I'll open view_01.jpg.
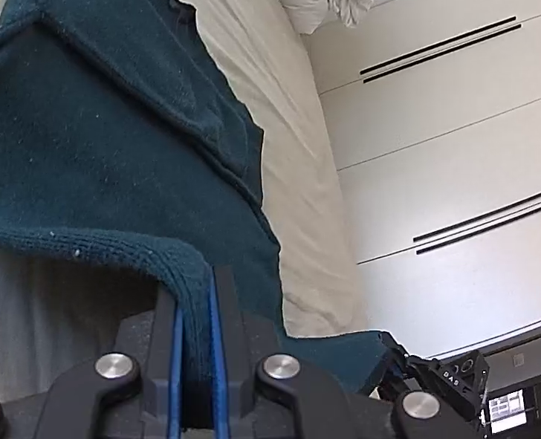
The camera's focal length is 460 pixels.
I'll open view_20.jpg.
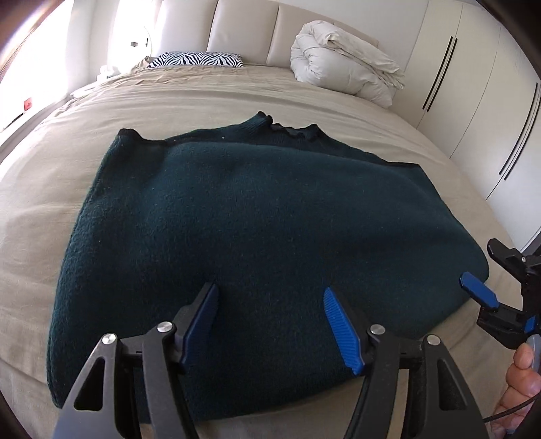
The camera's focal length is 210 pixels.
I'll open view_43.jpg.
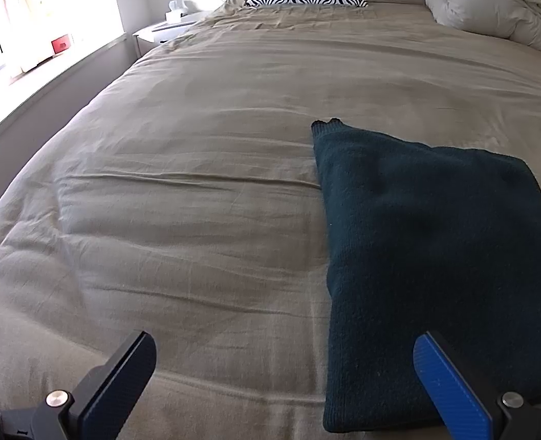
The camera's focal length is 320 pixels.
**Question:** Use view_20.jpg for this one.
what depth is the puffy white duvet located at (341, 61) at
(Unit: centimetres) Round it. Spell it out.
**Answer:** Seventy-six centimetres.

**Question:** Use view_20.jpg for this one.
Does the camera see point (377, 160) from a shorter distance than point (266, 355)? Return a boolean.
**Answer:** False

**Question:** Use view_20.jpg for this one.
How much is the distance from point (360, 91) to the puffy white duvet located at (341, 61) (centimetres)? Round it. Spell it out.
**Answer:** Twenty-two centimetres.

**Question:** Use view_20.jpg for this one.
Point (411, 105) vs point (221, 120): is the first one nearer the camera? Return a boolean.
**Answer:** False

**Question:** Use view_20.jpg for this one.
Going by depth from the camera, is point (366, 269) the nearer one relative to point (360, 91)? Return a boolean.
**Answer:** True

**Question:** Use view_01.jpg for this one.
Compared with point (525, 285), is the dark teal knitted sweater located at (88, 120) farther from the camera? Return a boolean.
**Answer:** False

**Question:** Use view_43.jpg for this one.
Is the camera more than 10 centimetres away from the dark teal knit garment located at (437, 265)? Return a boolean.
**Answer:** True

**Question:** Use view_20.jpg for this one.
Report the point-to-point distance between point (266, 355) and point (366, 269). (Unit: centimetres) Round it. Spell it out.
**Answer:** Nine centimetres.

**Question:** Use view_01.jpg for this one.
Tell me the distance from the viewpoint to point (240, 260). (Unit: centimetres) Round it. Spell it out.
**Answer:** Fifty-one centimetres.

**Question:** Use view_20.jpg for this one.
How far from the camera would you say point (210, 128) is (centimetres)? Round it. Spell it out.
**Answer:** Twenty-seven centimetres.

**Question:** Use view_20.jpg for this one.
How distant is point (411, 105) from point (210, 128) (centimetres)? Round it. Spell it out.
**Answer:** Two hundred twenty-one centimetres.

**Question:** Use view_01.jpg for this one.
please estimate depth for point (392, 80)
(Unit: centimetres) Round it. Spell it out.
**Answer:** Two hundred thirty-three centimetres.

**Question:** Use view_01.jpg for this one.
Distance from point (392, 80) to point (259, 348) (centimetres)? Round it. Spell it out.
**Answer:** Two hundred forty-five centimetres.

